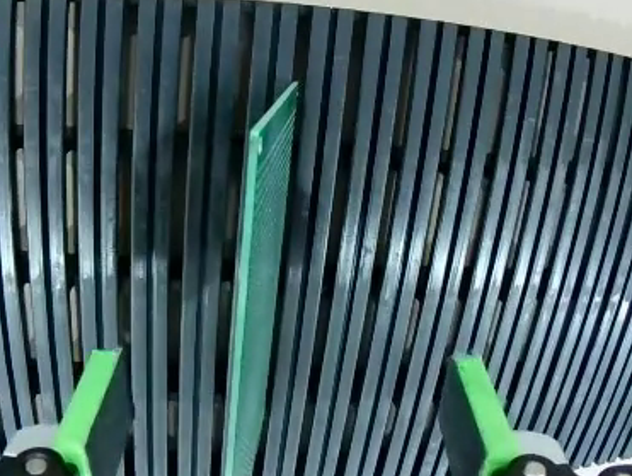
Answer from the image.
The spot at column 557, row 52 lies at roughly 0.177 m from the camera.
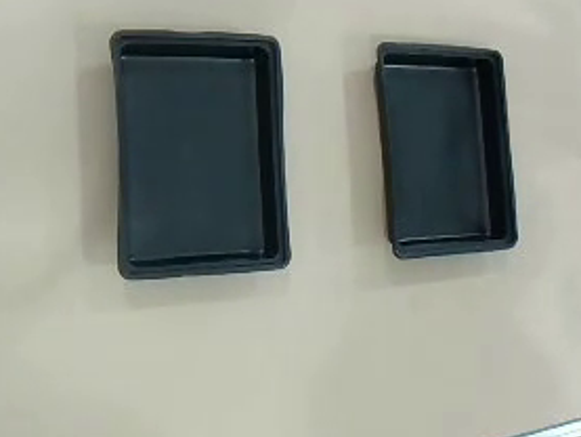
The spot at column 17, row 85 lies at roughly 0.555 m from the camera.
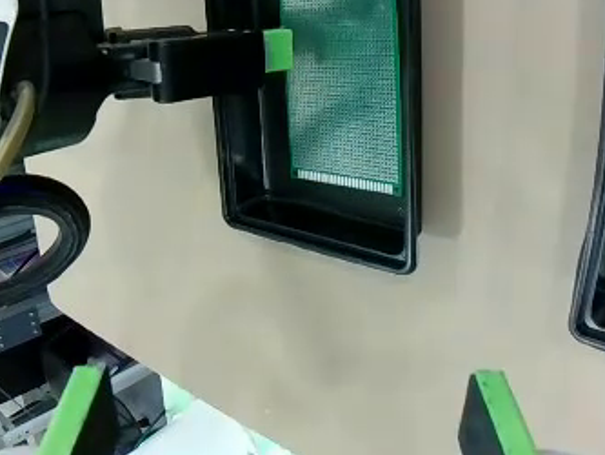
The spot at column 224, row 111 lies at roughly 0.381 m from the camera.
